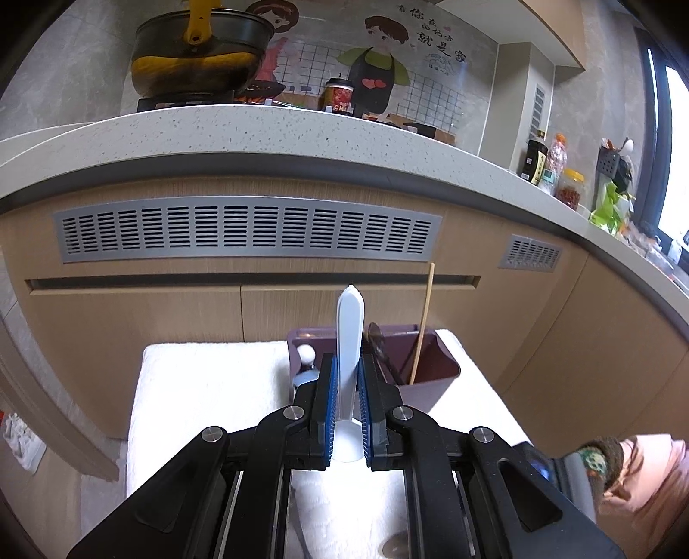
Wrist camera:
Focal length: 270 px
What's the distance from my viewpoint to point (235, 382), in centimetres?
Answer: I'd estimate 32.2cm.
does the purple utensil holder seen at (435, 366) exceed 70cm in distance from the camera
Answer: No
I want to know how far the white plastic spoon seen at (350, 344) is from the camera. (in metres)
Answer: The white plastic spoon seen at (350, 344) sits about 0.118m away.
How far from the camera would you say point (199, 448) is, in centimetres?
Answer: Close to 6.1cm.
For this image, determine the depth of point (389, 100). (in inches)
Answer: Point (389, 100) sits about 28.6in away.
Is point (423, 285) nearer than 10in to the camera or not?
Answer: No
